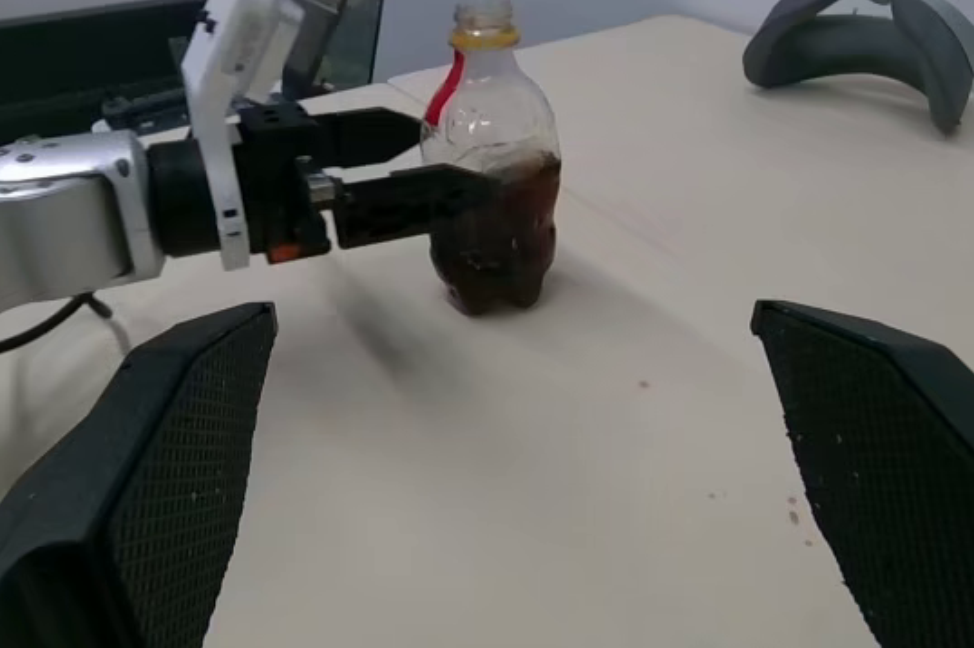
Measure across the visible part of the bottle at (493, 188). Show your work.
True size ≈ 14.4 cm
Edge pixels: (476, 6), (505, 304)
Apparent size = √((505 − 476)² + (304 − 6)²) = 299 px
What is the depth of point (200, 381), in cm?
7.6
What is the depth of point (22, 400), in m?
0.328
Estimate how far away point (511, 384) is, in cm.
31.8
